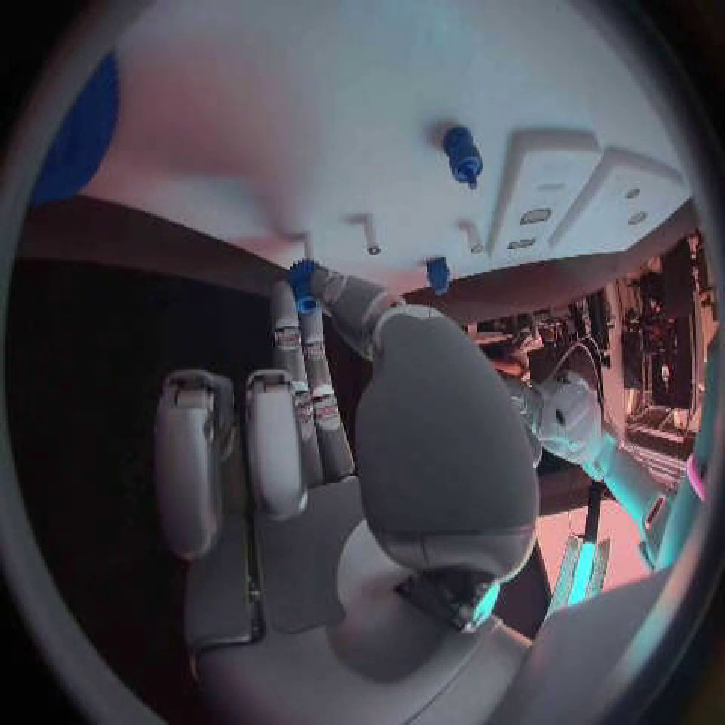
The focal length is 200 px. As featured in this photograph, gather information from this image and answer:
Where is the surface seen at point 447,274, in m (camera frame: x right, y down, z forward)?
(0.083, -0.065, 0.169)

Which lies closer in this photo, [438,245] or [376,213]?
[376,213]

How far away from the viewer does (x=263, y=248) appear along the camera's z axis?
0.396 ft

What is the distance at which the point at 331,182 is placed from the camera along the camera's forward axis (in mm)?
83

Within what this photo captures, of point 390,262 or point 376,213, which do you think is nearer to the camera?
point 376,213

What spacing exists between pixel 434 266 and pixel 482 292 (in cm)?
16.7

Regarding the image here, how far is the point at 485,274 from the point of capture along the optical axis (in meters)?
0.21

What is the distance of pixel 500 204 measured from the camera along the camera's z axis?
96 millimetres

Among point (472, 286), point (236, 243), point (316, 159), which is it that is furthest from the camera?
point (472, 286)

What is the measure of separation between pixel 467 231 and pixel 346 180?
0.10 metres

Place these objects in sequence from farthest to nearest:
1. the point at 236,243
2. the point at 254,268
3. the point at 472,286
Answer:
the point at 472,286 → the point at 254,268 → the point at 236,243

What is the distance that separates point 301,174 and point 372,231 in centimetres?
5.2

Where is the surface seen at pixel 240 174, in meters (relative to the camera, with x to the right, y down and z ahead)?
(-0.051, -0.066, 0.065)

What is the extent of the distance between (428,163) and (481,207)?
55 millimetres

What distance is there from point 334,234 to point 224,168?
0.252 feet

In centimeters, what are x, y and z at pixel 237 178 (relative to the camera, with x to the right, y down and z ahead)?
(-5.3, -6.5, 6.7)

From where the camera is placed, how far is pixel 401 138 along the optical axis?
6.4 cm

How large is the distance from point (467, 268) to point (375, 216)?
13.8 cm

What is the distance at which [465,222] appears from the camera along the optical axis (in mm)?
121

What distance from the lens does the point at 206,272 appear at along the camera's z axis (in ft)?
0.41

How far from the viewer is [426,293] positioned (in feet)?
0.88

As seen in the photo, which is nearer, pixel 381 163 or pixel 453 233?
pixel 381 163

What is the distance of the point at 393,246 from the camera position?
14.9 centimetres
